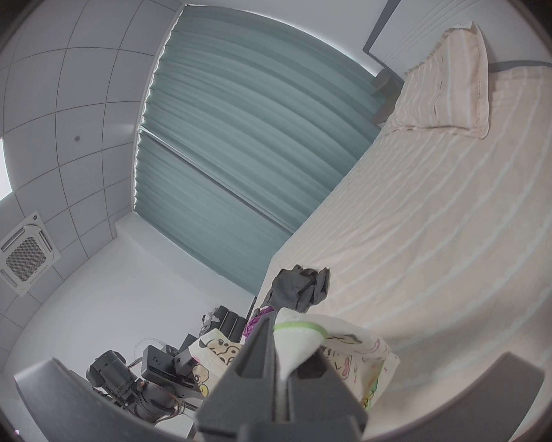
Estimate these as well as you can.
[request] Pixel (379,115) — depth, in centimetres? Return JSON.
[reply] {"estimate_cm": 112.2}
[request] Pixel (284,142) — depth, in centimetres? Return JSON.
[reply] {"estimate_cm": 148.3}
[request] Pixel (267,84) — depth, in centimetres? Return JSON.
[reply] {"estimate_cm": 124.9}
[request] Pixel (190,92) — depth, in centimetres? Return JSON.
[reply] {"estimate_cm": 138.8}
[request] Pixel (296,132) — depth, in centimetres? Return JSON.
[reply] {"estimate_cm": 141.8}
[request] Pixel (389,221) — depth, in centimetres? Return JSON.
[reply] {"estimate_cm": 46.5}
